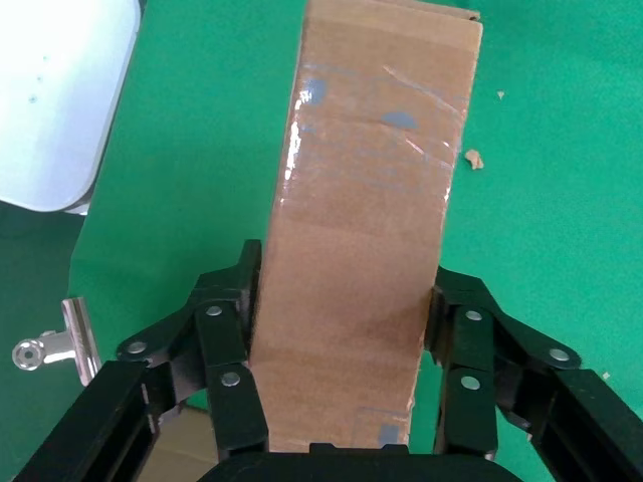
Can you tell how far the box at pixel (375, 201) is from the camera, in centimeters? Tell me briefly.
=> Relative to the camera, the box at pixel (375, 201) sits at a depth of 13.0 centimeters.
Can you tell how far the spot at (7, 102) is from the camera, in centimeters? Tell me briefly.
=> Relative to the camera, the spot at (7, 102) sits at a depth of 64.3 centimeters.
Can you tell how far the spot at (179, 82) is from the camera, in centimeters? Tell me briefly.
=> Relative to the camera, the spot at (179, 82) sits at a depth of 36.1 centimeters.
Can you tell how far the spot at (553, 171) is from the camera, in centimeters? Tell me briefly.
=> Relative to the camera, the spot at (553, 171) sits at a depth of 34.8 centimeters.
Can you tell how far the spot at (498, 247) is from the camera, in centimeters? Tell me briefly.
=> Relative to the camera, the spot at (498, 247) sits at a depth of 35.0 centimeters.
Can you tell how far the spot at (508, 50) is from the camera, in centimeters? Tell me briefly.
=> Relative to the camera, the spot at (508, 50) sits at a depth of 35.0 centimeters.
